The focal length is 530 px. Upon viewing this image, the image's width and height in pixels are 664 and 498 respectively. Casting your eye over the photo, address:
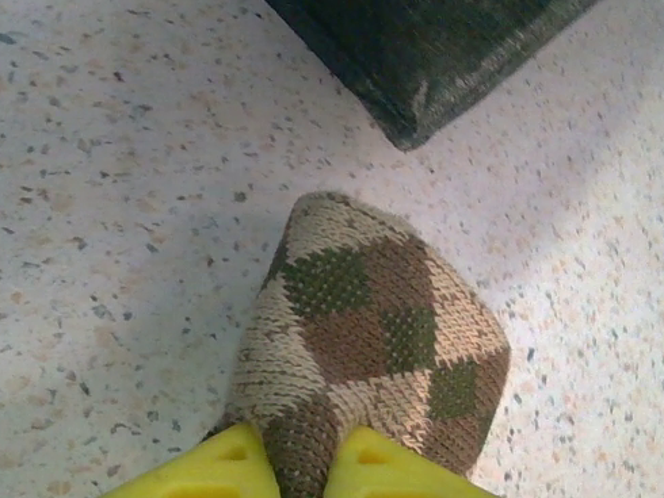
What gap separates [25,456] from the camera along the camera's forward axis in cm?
10.1

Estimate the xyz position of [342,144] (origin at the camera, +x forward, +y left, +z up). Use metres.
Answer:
(0.178, -0.003, 0.035)

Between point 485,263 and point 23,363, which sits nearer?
point 23,363

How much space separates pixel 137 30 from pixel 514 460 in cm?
17.3

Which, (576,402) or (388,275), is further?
(576,402)

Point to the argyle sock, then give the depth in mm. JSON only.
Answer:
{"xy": [382, 329], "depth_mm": 90}

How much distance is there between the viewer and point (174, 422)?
0.118 meters

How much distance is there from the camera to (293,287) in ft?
0.292

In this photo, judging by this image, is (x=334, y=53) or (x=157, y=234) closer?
(x=157, y=234)

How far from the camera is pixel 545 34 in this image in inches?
6.06

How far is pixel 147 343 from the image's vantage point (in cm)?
12.2

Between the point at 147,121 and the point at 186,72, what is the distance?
0.023m

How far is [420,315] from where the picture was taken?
0.094 m

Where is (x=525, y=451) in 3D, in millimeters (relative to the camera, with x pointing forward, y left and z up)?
(165, -60, -63)

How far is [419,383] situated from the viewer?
94 mm

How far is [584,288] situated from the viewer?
0.211m

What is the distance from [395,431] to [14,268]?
0.296 ft

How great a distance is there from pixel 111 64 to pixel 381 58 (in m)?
0.085
